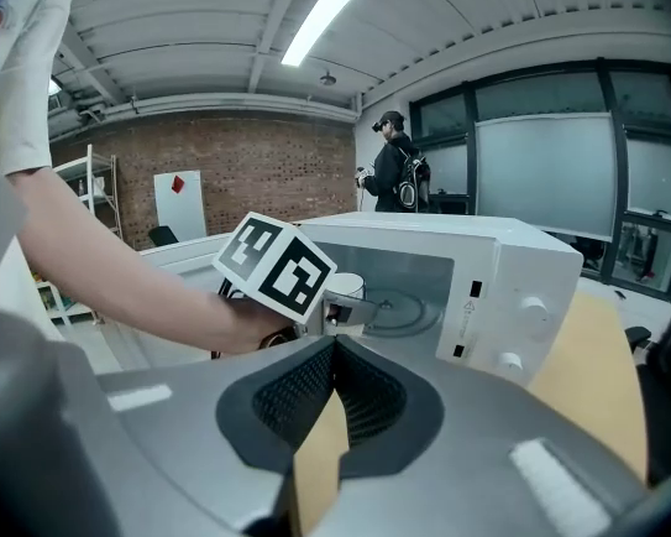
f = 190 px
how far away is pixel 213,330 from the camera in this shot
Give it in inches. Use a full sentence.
Relative to the camera, pixel 213,330 sits at a depth of 5.8 in.

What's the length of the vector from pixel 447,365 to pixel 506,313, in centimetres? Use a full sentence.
Measured point to point, pixel 447,365 and pixel 506,313 are 12.8 cm apart.

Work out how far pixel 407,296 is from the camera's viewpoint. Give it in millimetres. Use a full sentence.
The z-distance from the camera to pixel 407,296 is 475 mm.

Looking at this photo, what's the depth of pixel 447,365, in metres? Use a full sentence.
From where the picture was taken, pixel 447,365 is about 0.246 m away.

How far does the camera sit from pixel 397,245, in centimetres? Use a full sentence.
From the viewpoint of this photo, pixel 397,245 is 25.2 cm away.

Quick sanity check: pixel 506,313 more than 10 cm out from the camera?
yes

